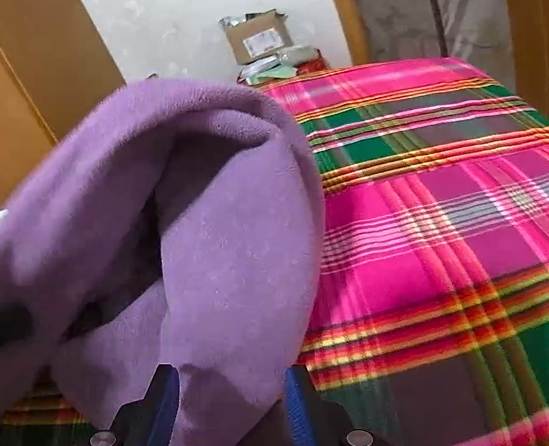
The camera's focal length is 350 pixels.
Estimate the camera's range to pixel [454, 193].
I'd say 203 millimetres.
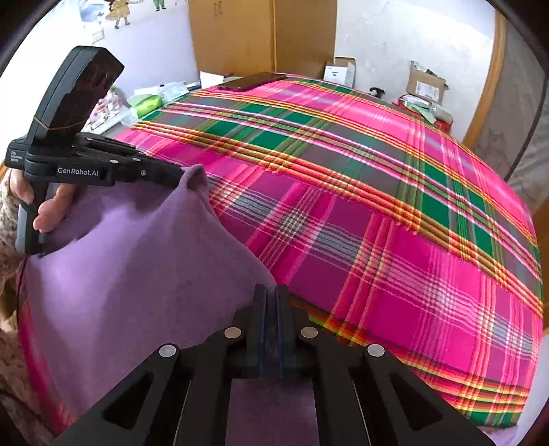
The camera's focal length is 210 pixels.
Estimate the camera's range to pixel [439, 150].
I'd say 246 millimetres.
